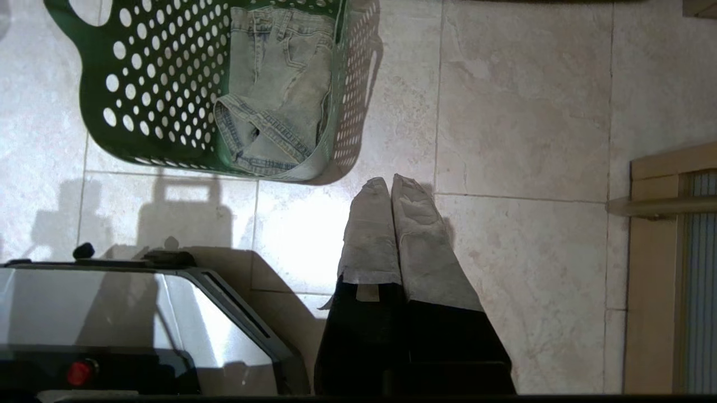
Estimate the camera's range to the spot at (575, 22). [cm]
It's about 65.9 cm away.
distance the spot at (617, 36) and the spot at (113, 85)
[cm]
They're about 80.7 cm apart.
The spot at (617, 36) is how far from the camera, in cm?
Its depth is about 65.6 cm.
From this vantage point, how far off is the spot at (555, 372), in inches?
The spot at (555, 372) sits about 25.0 in away.
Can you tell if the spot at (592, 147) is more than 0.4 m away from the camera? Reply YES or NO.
YES
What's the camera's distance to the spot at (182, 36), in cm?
Roughly 51.3 cm.
